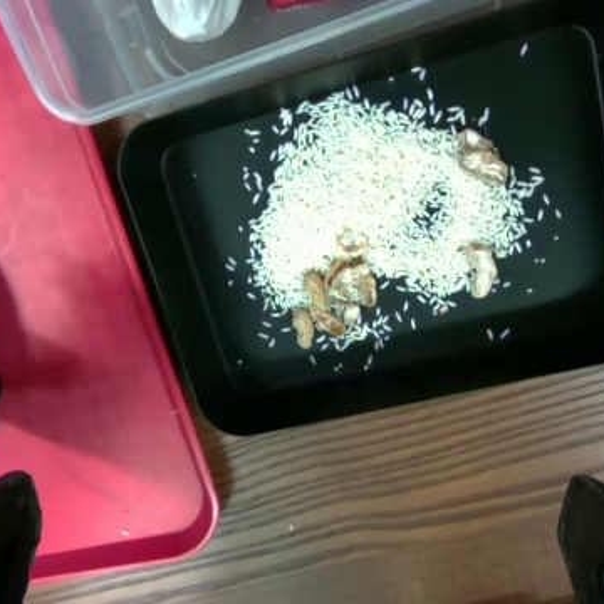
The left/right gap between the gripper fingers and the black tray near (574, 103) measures 5.8 in to the right.
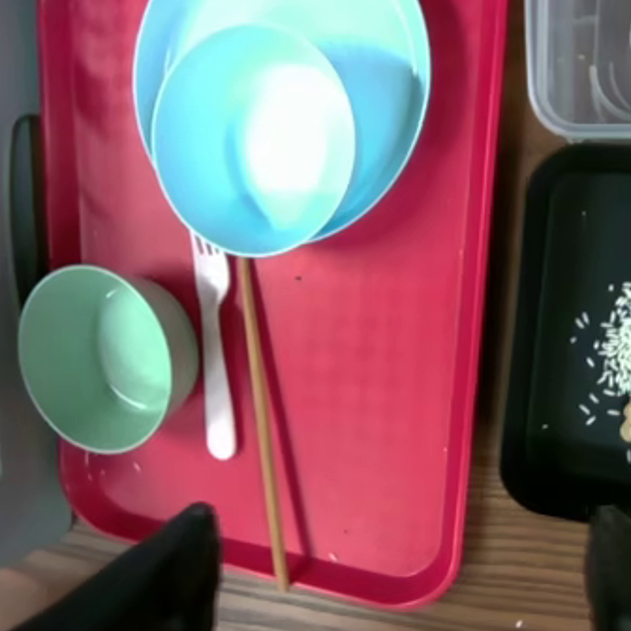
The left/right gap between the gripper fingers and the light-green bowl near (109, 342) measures 8.0 in to the left.
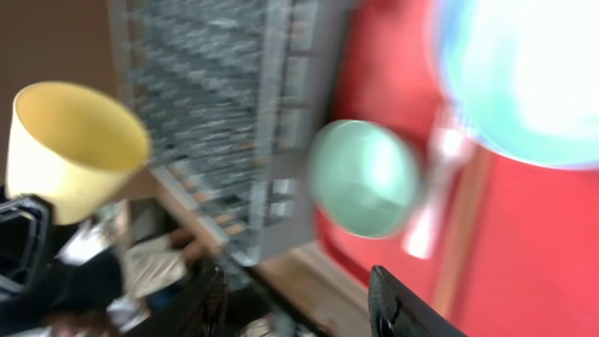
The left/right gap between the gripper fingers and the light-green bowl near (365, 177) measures 3.0 in to the right.
